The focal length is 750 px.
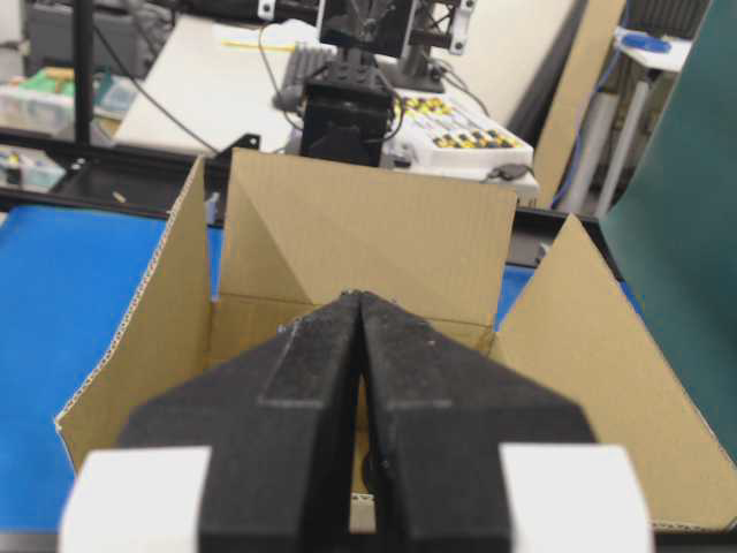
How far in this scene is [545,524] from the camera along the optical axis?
7.7cm

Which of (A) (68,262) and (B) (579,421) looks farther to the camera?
(A) (68,262)

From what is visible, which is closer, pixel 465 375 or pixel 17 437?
pixel 465 375

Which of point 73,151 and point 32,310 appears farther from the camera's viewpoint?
point 73,151

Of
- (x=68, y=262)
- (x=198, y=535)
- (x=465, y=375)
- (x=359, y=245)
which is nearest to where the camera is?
(x=198, y=535)

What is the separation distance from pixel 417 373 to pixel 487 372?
1.1cm

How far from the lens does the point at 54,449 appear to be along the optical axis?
0.51 meters

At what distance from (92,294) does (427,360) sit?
0.61 metres

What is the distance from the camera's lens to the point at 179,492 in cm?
7.8

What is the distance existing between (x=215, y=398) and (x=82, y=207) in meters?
0.75

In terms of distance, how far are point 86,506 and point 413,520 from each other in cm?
3.4

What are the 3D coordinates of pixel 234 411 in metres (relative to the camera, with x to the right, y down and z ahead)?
(-0.016, 0.016, 0.094)

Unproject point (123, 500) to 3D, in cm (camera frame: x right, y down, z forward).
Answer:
(-2.5, 2.2, 7.8)

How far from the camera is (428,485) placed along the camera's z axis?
79 mm

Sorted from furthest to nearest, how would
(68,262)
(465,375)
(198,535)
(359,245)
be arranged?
(68,262) → (359,245) → (465,375) → (198,535)

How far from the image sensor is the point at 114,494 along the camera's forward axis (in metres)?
0.08

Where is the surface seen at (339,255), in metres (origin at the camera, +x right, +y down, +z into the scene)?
(-0.016, -0.021, 0.499)

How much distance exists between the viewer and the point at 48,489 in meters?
0.48

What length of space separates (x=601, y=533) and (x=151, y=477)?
0.05 m

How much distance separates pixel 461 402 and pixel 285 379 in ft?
0.09

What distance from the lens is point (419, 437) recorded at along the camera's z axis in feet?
0.28

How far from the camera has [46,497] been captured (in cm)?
47.4

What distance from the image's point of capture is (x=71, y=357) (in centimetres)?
58.8
